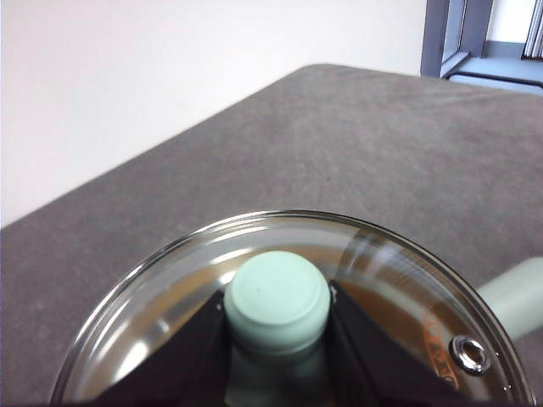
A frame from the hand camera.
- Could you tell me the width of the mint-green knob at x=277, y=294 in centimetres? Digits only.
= 2.8
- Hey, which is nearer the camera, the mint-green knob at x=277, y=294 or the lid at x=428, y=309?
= mint-green knob
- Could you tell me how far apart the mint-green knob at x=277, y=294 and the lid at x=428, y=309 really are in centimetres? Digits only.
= 7.6
